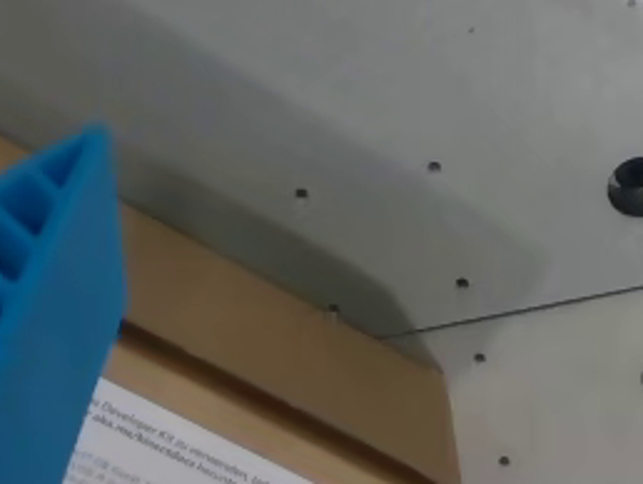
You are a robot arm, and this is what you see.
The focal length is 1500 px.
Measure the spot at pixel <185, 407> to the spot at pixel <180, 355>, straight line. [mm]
12 mm
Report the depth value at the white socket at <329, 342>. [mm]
No white socket in view, so I can't say.
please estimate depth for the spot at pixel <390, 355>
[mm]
418 mm
